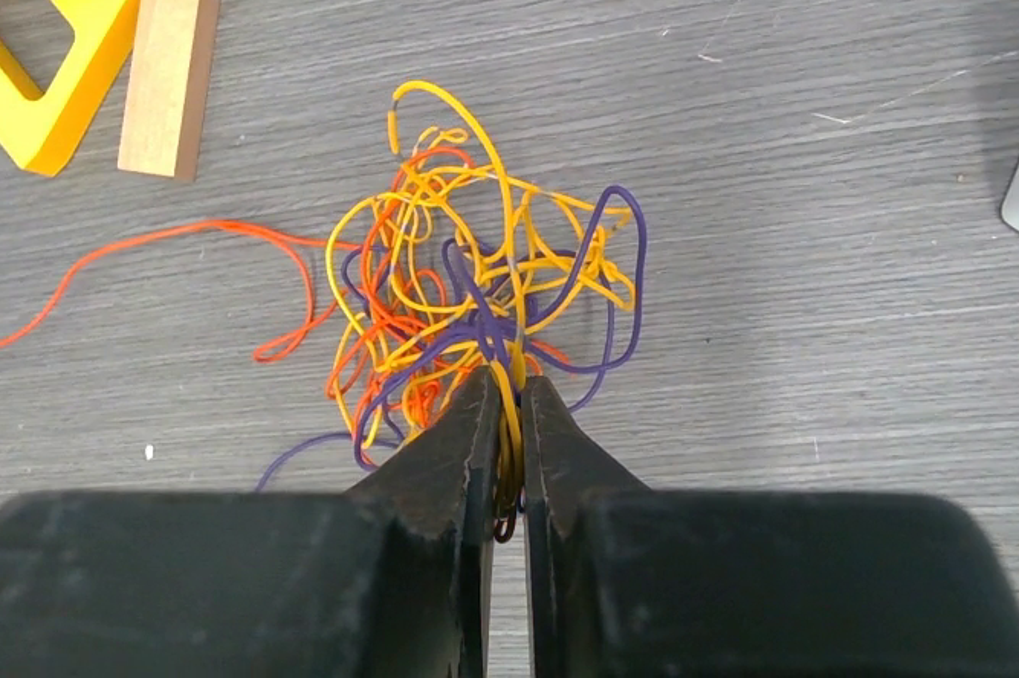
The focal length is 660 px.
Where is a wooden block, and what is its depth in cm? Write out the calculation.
Pixel: (179, 5)
Edges: (130, 72), (207, 84)
Span in the image = sqrt((207 - 130)^2 + (84 - 72)^2) = 78 px
Physical span ≈ 2.9 cm
Depth = focal length * physical span / span in the image = 660 * 2.9 / 78 = 24.5 cm
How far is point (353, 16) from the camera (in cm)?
25.6
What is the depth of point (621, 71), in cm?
24.1
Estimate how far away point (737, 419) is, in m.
0.234
